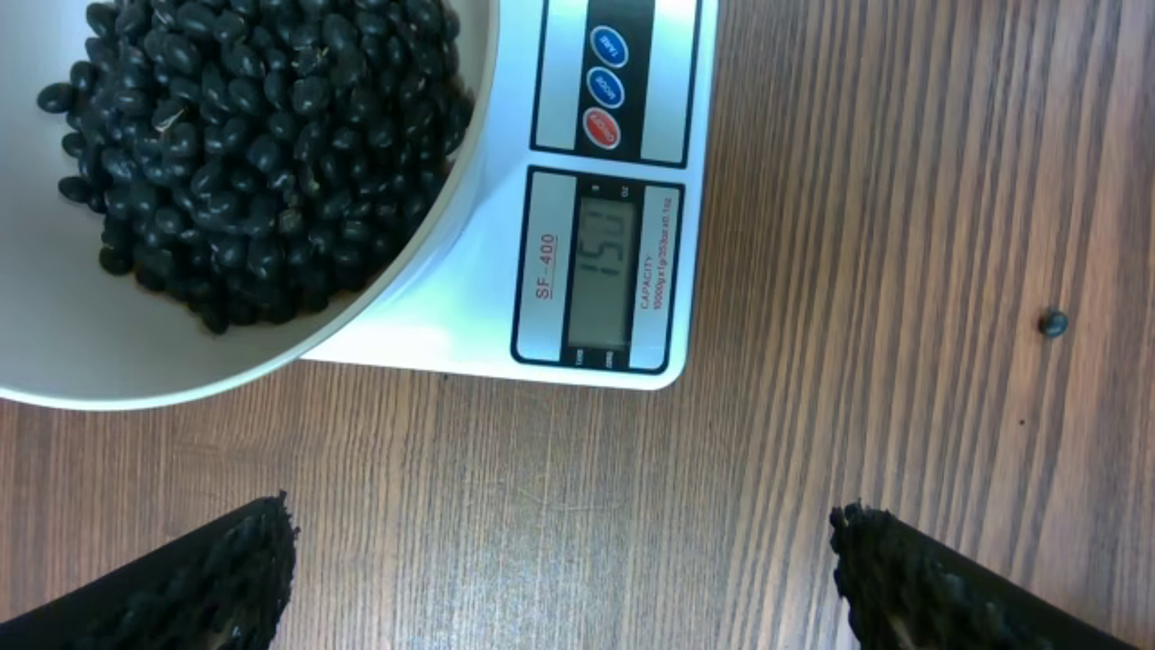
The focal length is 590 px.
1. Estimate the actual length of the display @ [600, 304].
It measures roughly 5.1 centimetres.
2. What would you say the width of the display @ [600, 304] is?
I'd estimate 2.0 centimetres.
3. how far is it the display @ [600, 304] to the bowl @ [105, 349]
14.1 centimetres
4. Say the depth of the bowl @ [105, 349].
Depth: 15.0 centimetres.
